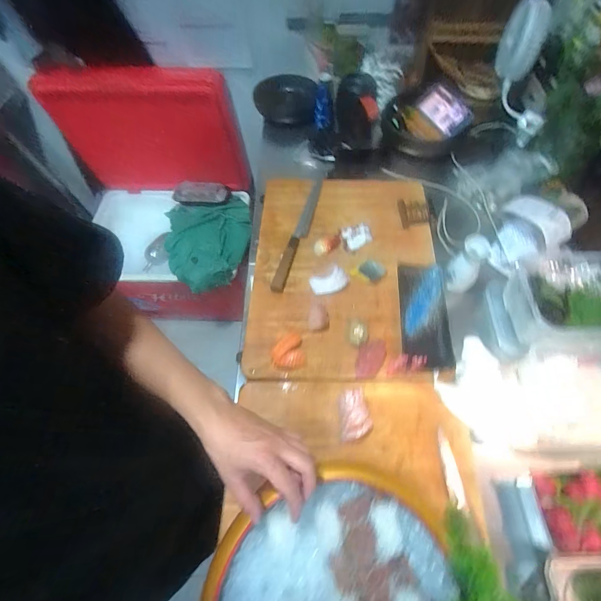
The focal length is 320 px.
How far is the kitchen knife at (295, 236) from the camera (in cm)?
68.6
